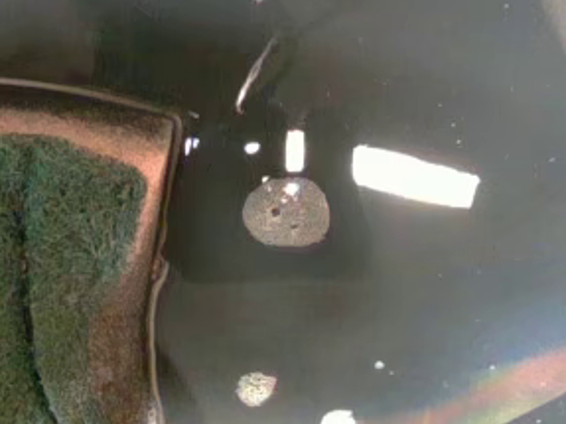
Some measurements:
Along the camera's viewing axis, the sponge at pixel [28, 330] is 10 centimeters out.
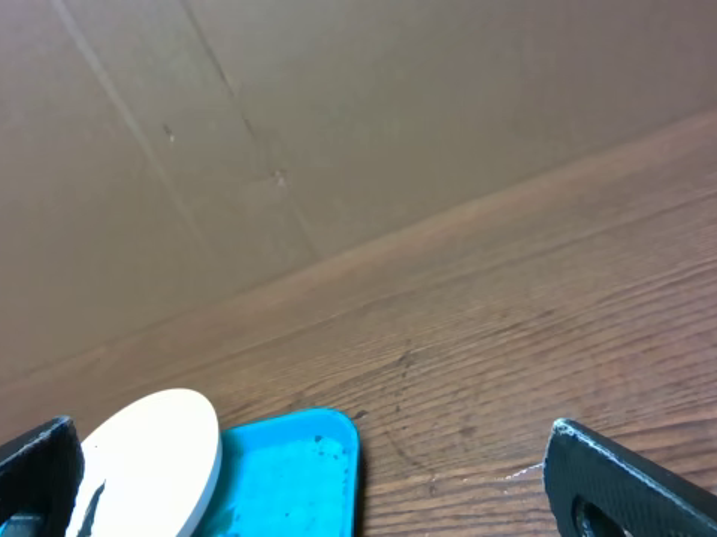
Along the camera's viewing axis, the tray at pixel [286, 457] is 36 centimeters out.
